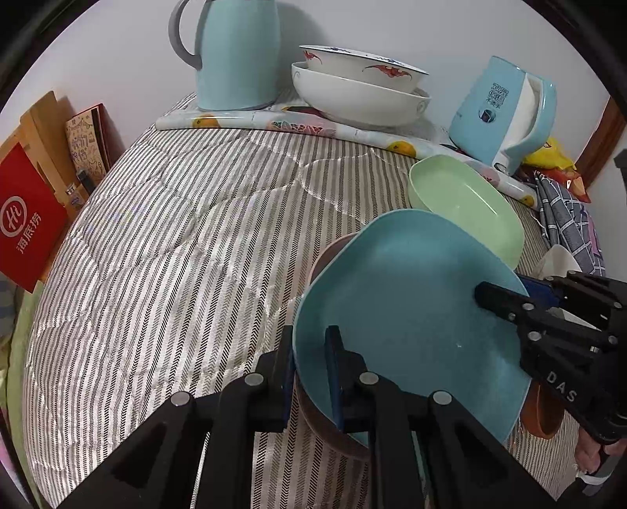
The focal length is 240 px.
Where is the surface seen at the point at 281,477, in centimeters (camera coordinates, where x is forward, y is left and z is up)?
(10.2, 1.7, -12.0)

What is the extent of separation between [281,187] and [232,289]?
0.106m

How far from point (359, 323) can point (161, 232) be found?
16.9 centimetres

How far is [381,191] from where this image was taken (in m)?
0.220

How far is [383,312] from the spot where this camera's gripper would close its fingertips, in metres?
0.046

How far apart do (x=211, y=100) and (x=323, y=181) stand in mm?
219

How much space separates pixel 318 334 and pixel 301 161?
0.182m

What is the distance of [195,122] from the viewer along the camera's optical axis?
0.781 feet

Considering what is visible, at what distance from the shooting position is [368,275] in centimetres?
14.1

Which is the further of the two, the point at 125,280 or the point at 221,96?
the point at 221,96

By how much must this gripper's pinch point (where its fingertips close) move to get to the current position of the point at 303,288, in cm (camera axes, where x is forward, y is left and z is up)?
(3.3, 0.4, 2.3)

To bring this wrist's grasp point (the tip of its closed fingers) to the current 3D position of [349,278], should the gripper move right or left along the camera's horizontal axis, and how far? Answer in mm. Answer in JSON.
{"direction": "right", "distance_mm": 23}

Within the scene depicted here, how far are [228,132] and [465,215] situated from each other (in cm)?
29.7

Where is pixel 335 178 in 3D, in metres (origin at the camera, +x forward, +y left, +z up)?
(0.222, -0.025, 0.091)

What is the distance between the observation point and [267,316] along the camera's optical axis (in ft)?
0.496

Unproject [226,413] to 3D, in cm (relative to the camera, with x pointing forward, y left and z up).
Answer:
(6.1, 2.5, -4.3)

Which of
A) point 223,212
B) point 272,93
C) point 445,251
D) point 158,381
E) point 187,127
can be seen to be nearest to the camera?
point 158,381

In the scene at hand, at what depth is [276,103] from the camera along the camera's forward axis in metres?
0.299

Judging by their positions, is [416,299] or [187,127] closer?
[416,299]

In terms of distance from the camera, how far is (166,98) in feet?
1.130

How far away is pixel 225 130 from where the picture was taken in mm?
251

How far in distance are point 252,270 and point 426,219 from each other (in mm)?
123

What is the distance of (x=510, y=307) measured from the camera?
10.8 centimetres

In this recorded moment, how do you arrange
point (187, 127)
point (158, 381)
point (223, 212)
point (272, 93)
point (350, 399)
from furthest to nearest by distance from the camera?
point (272, 93) > point (187, 127) > point (223, 212) > point (158, 381) > point (350, 399)

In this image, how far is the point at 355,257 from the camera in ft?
0.448

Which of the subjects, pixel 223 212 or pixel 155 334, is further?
pixel 223 212

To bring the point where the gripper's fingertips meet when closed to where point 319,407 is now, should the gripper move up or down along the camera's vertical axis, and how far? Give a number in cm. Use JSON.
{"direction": "down", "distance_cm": 2.7}
